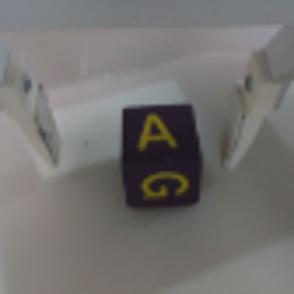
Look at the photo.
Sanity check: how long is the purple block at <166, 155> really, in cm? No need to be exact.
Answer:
5 centimetres
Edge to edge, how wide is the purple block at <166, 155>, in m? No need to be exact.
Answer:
0.03 metres
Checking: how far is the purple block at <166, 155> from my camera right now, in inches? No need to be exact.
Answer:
6 inches
